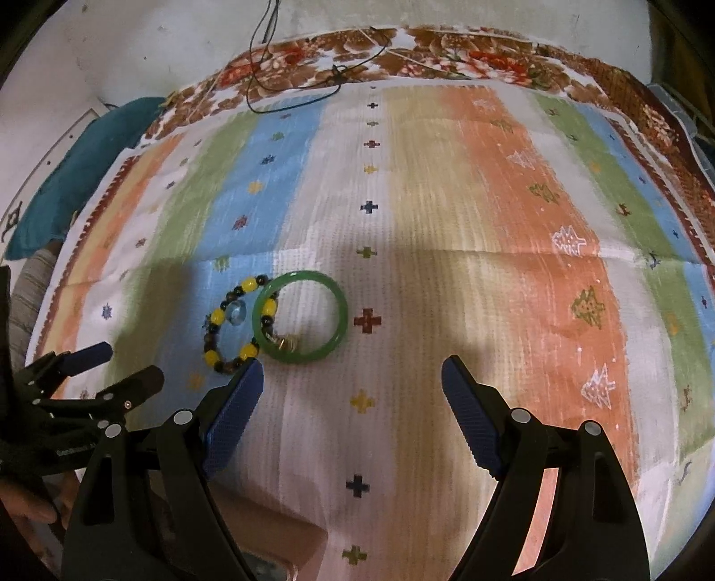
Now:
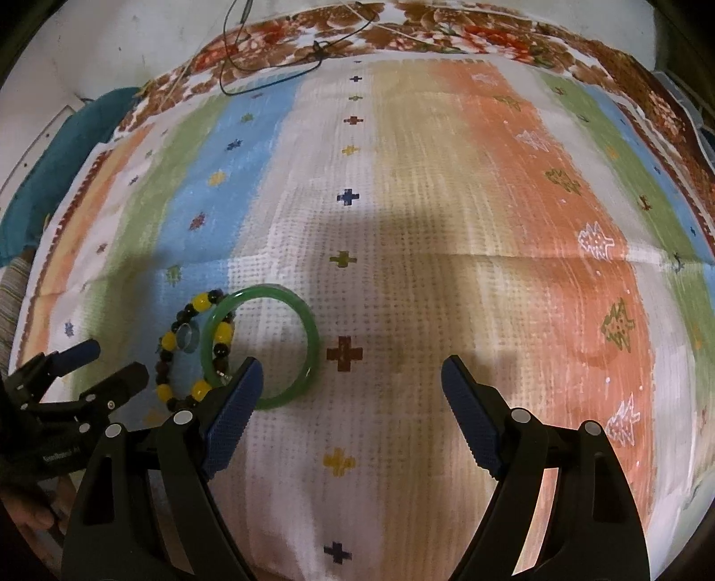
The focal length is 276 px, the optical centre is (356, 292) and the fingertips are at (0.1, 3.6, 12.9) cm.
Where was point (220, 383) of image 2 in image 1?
[267, 343]
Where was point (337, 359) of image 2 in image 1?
[361, 325]
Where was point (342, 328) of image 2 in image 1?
[366, 302]
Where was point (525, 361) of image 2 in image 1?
[505, 328]
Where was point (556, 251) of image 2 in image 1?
[532, 248]
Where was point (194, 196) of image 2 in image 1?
[235, 200]
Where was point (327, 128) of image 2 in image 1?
[349, 147]
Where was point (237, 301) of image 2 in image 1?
[281, 283]
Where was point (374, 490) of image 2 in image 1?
[390, 424]
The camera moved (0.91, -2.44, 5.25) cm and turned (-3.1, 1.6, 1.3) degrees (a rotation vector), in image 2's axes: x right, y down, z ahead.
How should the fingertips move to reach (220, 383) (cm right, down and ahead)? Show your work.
In image 1: (267, 343)
Lens distortion: too large to triangulate
Depth by eye ≈ 14.0 cm
Right of the camera ≈ -8.0 cm
Down from the camera ≈ 5.3 cm
From the fingertips = (right, down, depth) − fingertips = (-8.0, 5.3, 14.0) − (0.1, 3.6, 12.9) = (-8.1, 1.7, 1.1) cm
Between the fingers? no
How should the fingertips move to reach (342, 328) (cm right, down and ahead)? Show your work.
In image 1: (366, 302)
Lens distortion: small
With the camera's turn undone = (366, 302) rotated by (3.1, -1.6, -1.3) degrees = (358, 287)
Parallax in y = 287 − 328 = -41 px
Pixels from centre = 287 − 292 = -5 px
Depth = (focal length × move down − pixels from centre × move ahead) ÷ parallax = (276 × (-2.44) − (-5) × 5.25) ÷ (-41) = (-673.44 − (-26.25)) ÷ (-41) = -647.19 ÷ (-41) = 15.8 cm
Right of the camera = (x − centre x) × depth ÷ focal length = (342 − 356) × 15.8 ÷ 276 = -0.8 cm
Down from the camera = (y − centre y) × depth ÷ focal length = (328 − 292) × 15.8 ÷ 276 = 2.1 cm
From the fingertips = (right, down, depth) − fingertips = (-0.8, 2.1, 15.8) − (0.1, 3.6, 12.9) = (-0.9, -1.5, 2.9) cm
Between the fingers? no
